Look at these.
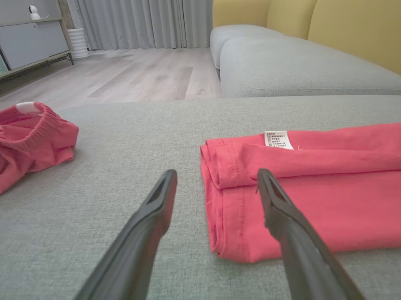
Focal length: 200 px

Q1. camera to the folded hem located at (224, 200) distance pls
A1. I'd say 0.165 metres.

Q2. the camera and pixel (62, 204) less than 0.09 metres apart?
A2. No

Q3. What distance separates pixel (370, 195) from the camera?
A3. That's 0.156 metres.

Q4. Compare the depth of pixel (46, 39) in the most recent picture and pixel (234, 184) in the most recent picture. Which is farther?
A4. Looks like pixel (46, 39) in the most recent picture.

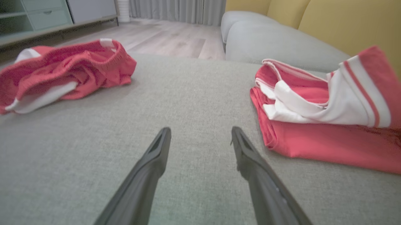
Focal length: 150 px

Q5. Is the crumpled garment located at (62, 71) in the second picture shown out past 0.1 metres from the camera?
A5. Yes

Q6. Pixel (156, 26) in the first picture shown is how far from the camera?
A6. 3.237 metres, roughly.

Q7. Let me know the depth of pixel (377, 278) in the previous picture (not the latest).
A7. Around 0.117 metres.

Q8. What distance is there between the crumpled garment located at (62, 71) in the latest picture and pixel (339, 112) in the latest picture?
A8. About 0.339 metres, straight-line.

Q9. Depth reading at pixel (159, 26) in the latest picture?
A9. Its depth is about 2.678 metres.

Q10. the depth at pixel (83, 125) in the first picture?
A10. I'd estimate 0.328 metres.

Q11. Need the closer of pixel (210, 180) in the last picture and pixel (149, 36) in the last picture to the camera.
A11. Pixel (210, 180) in the last picture, I think.

